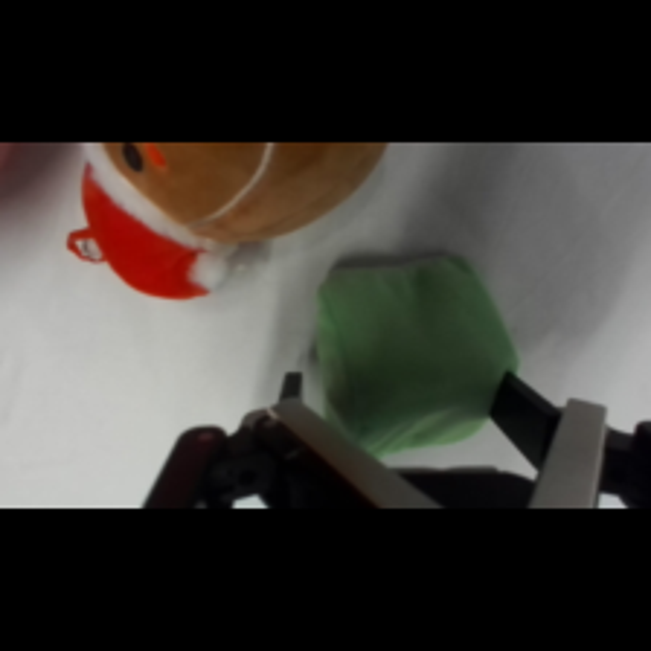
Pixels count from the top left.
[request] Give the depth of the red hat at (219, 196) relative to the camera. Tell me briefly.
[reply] Depth: 9.9 cm.
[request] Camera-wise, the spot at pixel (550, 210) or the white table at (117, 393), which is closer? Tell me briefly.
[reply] Looks like the spot at pixel (550, 210).
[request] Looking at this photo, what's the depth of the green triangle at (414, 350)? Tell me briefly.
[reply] About 13.5 cm from the camera.
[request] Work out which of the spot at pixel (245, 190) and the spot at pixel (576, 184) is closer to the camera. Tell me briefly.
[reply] Looks like the spot at pixel (245, 190).
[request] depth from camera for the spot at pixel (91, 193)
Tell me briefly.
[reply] Close to 11.8 cm.
